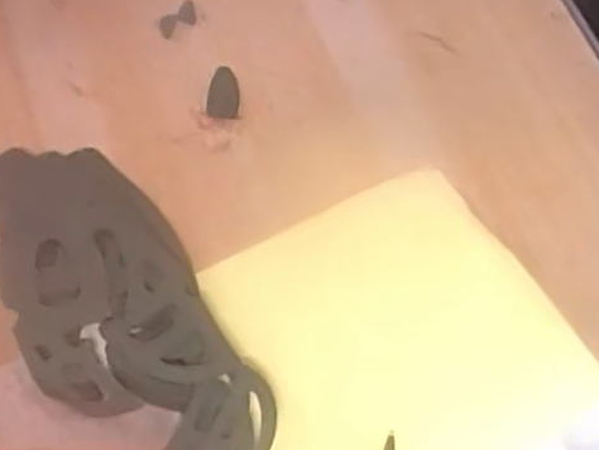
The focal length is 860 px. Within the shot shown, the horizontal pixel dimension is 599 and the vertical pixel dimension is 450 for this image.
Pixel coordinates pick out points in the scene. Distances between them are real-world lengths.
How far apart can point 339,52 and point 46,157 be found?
234mm

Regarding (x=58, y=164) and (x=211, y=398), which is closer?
(x=211, y=398)

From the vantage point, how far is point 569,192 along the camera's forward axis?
2.040 ft

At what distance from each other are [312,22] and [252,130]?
0.358ft

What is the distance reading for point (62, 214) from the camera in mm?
578

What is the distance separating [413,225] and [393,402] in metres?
0.12

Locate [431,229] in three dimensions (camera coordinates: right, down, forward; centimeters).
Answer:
(8.7, 0.3, 58.4)

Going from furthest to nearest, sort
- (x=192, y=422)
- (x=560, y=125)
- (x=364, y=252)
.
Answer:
1. (x=560, y=125)
2. (x=364, y=252)
3. (x=192, y=422)

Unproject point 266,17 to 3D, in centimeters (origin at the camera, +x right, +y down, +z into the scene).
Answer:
(-2.7, -16.2, 66.8)

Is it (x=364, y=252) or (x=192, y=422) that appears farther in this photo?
(x=364, y=252)

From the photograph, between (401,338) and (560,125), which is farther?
(560,125)

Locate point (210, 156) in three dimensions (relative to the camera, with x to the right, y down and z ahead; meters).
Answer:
(-0.066, -0.050, 0.621)

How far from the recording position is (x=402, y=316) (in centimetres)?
56.5

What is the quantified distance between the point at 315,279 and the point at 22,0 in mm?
333

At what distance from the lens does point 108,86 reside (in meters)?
0.64

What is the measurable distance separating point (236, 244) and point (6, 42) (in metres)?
0.25

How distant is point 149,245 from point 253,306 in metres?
0.08

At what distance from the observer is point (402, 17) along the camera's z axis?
68.2 centimetres

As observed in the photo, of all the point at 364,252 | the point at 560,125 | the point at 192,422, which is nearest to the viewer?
the point at 192,422

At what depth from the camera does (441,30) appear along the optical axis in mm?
681

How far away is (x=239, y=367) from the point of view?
0.55 meters

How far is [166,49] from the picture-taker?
2.172 feet

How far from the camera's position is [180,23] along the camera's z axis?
2.198 feet
